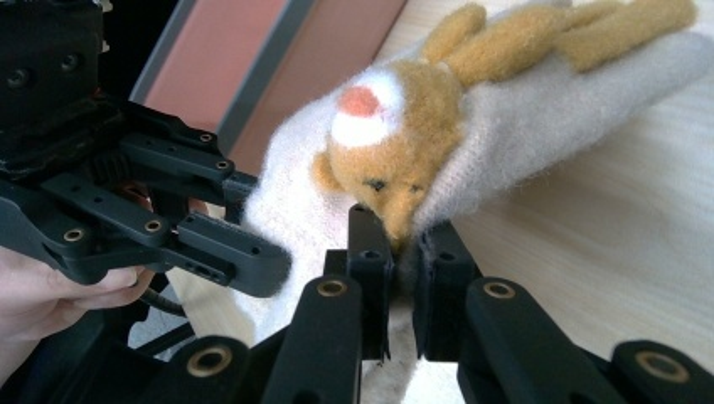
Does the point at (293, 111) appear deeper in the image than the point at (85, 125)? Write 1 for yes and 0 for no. 1
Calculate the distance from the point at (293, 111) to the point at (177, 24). That's roughly 191 millimeters.
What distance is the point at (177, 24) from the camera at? Close to 349 millimeters.
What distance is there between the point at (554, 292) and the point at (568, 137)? It comes to 96 millimeters.
